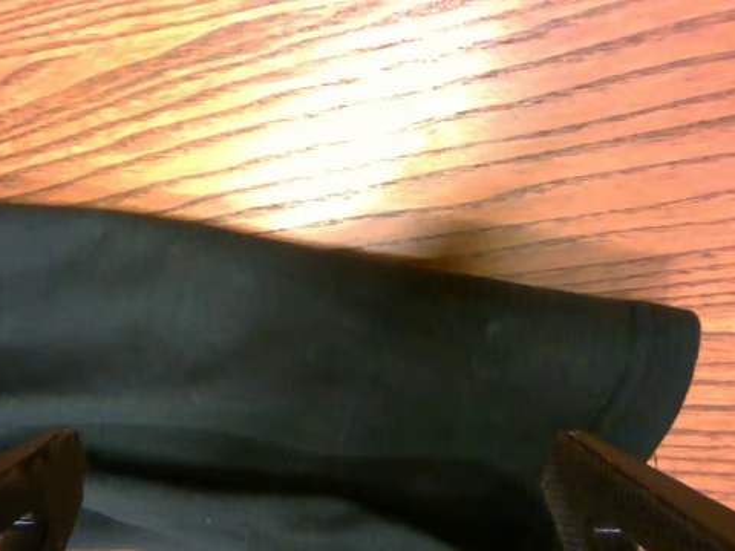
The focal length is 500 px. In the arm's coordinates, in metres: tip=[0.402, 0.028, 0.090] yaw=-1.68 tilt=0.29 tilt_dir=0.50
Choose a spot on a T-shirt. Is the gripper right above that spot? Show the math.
T-shirt: pixel (287, 337)
Spot straight below the gripper: (355, 325)
Gap right in the image ≈ -0.026 m
Gap up in the image ≈ -0.006 m
Image right, in the arm's axes = (cos(yaw), sin(yaw)) = (cos(-1.68), sin(-1.68)) = (-0.109, -0.994)
Image up, in the arm's axes = (-sin(yaw), cos(yaw)) = (0.994, -0.109)
Move = gap right × image right + gap up × image up = -0.026 × (-0.109, -0.994) + (-0.006) × (0.994, -0.109) = (-0.003, 0.026) m
New position = tip + move = (0.402, 0.028) + (-0.003, 0.026) = (0.399, 0.054) m
Distance to move = √((-0.003)² + 0.026²) = 0.026 m
Lined up (within 0.02 m)? 0.026 ≥ 0.02, so no
